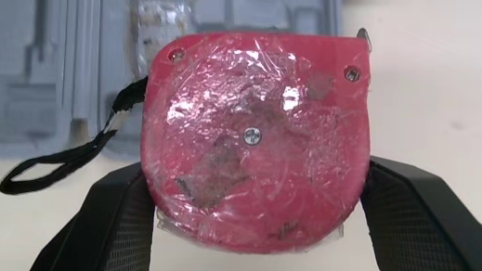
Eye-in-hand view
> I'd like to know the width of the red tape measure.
Roughly 57 millimeters
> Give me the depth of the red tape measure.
Roughly 90 millimeters
